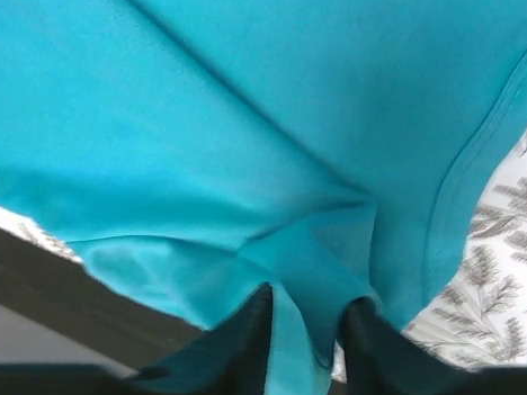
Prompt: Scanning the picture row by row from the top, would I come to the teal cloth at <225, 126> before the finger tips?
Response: yes

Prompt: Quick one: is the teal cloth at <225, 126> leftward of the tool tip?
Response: yes

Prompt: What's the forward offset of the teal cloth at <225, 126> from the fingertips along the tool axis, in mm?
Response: 53

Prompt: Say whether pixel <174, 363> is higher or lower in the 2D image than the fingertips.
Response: lower

